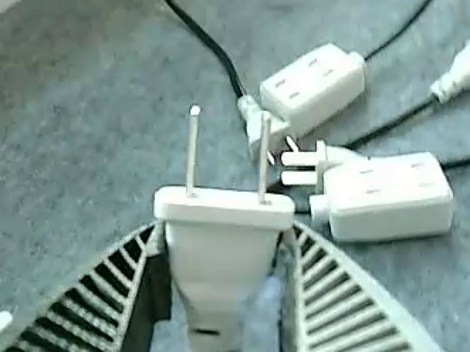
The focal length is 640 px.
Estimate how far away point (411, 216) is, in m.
0.262
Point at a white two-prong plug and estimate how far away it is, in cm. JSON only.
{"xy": [222, 233], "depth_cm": 11.3}
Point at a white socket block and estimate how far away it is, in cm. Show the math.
Location: (325, 80)
Edge pixels: (298, 60), (333, 113)
Apparent size = √((333 - 298)² + (113 - 60)²) = 64 px
Actual size ≈ 3.4 cm
Distance = focal length × actual size / apparent size = 640 × 3.4 / 64 = 34.0 cm
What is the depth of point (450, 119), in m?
0.315
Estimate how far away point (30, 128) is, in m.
0.376
